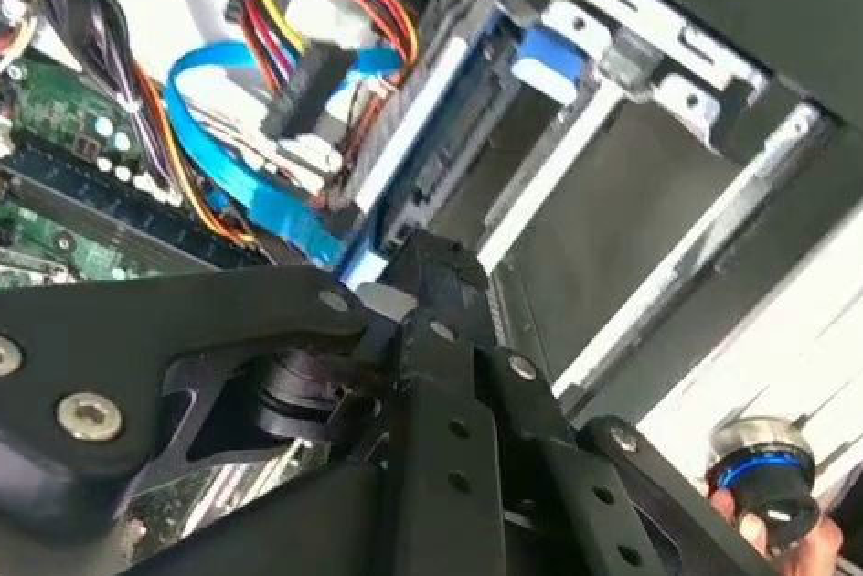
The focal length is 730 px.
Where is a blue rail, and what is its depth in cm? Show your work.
Location: (545, 63)
Edge pixels: (519, 46), (578, 80)
Span in pixels = √((578 - 519)² + (80 - 46)²) = 68 px
Real span ≈ 1.7 cm
Depth = focal length · real span / span in pixels = 730 · 1.7 / 68 = 18.2 cm
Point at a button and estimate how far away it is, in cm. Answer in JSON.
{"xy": [768, 498], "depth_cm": 41.4}
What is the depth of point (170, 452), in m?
0.095
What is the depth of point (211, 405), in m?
0.099
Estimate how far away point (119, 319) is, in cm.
8.6
